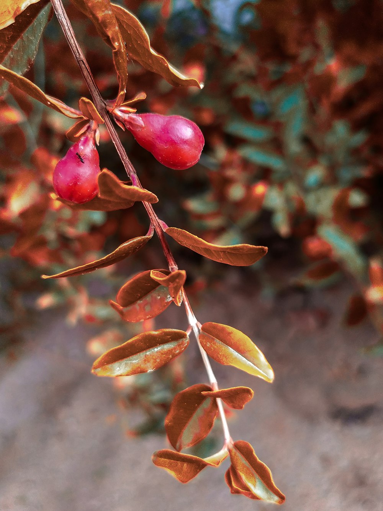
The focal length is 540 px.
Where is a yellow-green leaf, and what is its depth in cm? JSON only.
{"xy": [142, 354], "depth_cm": 20.5}
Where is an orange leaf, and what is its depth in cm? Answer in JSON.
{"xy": [105, 259], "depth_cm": 19.1}
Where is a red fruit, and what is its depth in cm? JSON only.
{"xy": [167, 138], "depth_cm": 19.4}
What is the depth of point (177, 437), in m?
0.217
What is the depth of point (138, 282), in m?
0.212
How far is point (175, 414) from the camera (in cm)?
21.6
